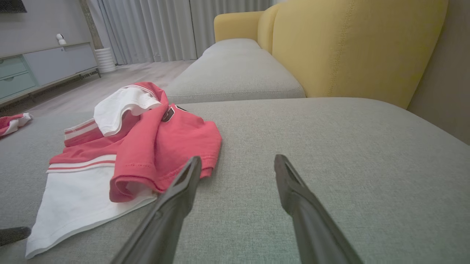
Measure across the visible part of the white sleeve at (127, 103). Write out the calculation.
Physical span ≈ 10.5 cm
Edge pixels: (97, 124), (147, 91)
Span in pixels = sqrt((147 - 97)^2 + (124 - 91)^2) = 60 px
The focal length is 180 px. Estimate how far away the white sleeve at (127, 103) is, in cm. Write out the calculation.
Depth = focal length * physical span / span in pixels = 180 * 10.5 / 60 = 31.5 cm
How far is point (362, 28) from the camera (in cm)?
46.8
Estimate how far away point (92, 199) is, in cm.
20.1
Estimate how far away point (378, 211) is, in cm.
17.9
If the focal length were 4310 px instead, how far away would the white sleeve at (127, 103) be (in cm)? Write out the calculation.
Depth = focal length * physical span / span in pixels = 4310 * 10.5 / 60 = 754.2 cm
